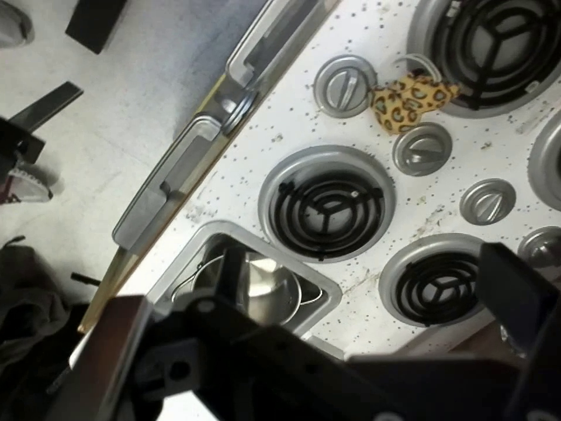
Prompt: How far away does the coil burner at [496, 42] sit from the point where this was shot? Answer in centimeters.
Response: 32.8 centimeters

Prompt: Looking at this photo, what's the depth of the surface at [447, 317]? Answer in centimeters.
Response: 50.1 centimeters

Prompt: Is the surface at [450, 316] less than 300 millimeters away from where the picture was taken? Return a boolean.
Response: false

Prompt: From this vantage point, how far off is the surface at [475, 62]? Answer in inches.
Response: 13.2 inches

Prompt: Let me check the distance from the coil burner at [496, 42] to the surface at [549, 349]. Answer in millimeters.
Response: 307 millimeters

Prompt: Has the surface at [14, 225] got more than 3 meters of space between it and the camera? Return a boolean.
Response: false

